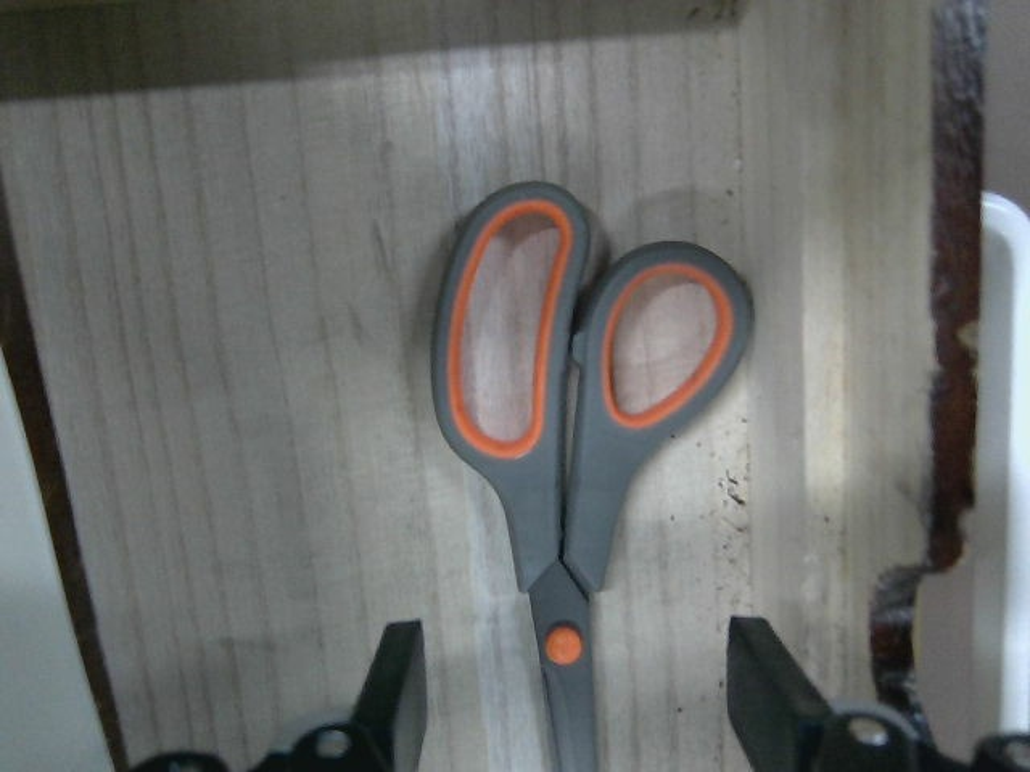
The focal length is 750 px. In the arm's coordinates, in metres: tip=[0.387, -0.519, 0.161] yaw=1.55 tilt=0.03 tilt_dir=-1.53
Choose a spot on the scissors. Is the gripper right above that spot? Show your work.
Scissors: at (565, 533)
Going straight down, the gripper lands at: (567, 584)
Offset right in the picture ≈ 0.000 m
Offset up in the picture ≈ 0.014 m
Picture right, in the arm's axes = (cos(yaw), sin(yaw)) = (cos(1.55), sin(1.55)) = (0.021, 1.000)
Picture up, in the arm's axes = (-sin(yaw), cos(yaw)) = (-1.000, 0.021)
Move = offset right × picture right + offset up × picture up = 0.000 × (0.021, 1.000) + 0.014 × (-1.000, 0.021) = (-0.014, 0.000) m
Goal = tip + move = (0.387, -0.519) + (-0.014, 0.000) = (0.373, -0.519) m
Length of the move = √((-0.014)² + 0.000²) = 0.014 m
Lined up (within 0.02 m)? 0.014 < 0.02, so yes
